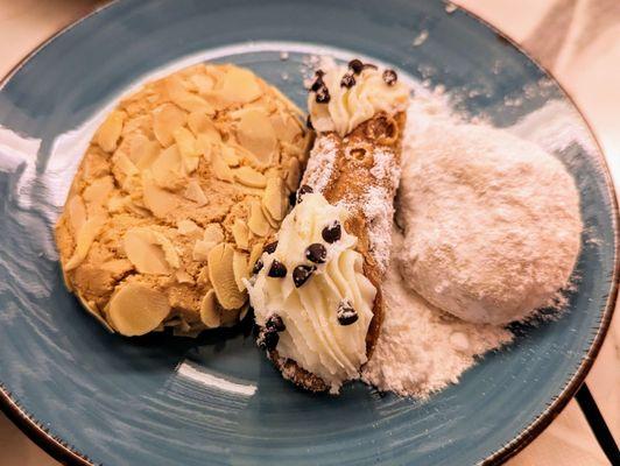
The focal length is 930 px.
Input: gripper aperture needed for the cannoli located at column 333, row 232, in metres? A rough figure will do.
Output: Approx. 0.03 metres.
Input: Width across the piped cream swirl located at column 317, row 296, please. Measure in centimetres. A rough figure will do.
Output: Approx. 3 centimetres.
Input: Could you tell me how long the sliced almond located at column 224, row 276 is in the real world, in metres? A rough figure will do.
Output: Approx. 0.02 metres.
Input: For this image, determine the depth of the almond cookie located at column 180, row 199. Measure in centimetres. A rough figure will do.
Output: Approx. 27 centimetres.
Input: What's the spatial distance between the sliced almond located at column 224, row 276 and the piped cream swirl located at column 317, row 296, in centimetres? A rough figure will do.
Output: Approx. 3 centimetres.
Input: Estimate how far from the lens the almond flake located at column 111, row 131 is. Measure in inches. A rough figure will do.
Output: Approx. 11 inches.
